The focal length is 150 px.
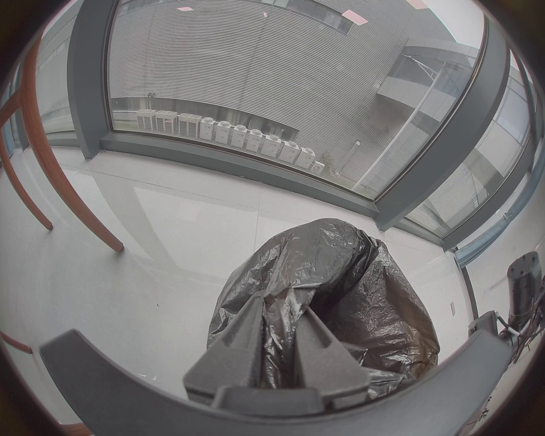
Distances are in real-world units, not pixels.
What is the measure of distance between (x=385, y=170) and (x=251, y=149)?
25.31 inches

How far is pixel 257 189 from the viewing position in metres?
0.548

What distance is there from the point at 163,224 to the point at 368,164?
81.9 centimetres

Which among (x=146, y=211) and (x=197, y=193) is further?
(x=197, y=193)

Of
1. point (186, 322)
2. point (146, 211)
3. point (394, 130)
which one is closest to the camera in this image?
point (186, 322)

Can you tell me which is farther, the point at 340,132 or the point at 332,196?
the point at 332,196

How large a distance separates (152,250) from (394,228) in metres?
1.204

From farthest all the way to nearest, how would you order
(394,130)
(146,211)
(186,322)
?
(394,130) > (146,211) > (186,322)

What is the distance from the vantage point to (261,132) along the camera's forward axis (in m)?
0.520

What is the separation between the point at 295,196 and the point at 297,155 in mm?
179

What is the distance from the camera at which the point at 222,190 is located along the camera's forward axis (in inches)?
19.20

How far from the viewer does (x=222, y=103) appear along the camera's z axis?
0.426m

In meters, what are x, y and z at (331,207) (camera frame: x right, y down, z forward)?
(0.270, -0.050, 0.657)

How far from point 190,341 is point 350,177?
82.8 cm

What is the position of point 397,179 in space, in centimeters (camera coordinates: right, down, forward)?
(63.1, -19.8, 60.1)

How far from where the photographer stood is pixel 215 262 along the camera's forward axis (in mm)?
339

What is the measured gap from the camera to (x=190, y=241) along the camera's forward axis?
34.6 cm

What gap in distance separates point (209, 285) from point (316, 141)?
0.606 metres

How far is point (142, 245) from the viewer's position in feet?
0.940

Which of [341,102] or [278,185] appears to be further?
[278,185]

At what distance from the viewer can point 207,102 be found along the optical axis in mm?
415

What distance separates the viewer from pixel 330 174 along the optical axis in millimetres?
657

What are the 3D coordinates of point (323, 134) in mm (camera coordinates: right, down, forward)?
(193, -327, 510)
